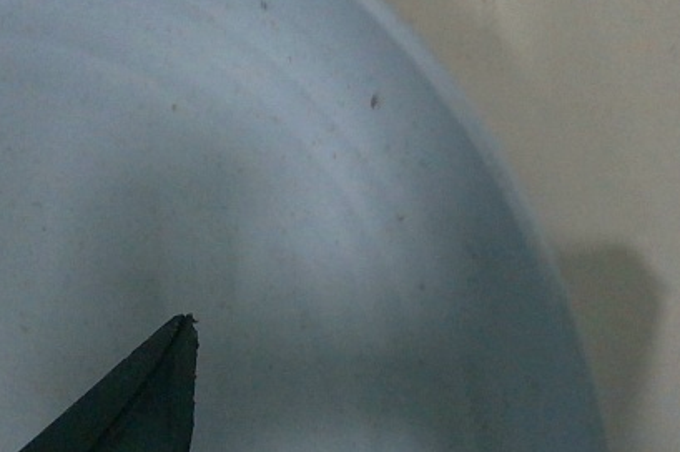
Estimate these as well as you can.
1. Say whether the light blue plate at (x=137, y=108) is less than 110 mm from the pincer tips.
yes
